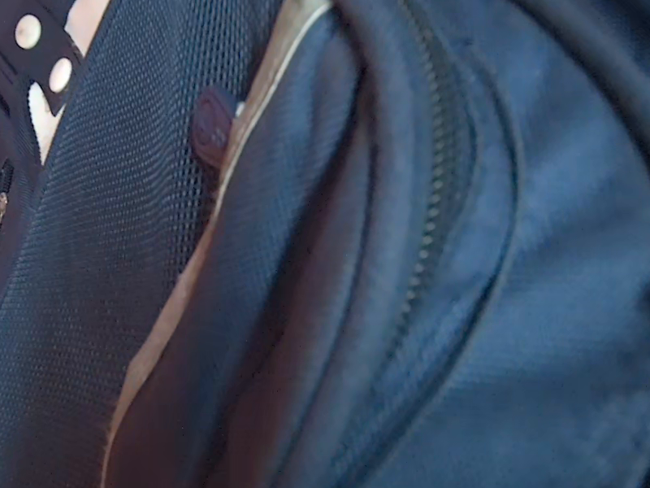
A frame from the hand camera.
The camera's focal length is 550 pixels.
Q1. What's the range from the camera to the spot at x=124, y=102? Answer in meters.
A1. 0.145 meters.

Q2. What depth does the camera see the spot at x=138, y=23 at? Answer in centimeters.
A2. 13.9 centimeters.

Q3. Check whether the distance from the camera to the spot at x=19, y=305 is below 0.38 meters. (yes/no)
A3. Yes.

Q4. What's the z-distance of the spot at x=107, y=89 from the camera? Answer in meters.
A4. 0.147 meters.

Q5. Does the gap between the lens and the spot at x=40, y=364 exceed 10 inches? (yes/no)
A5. No.

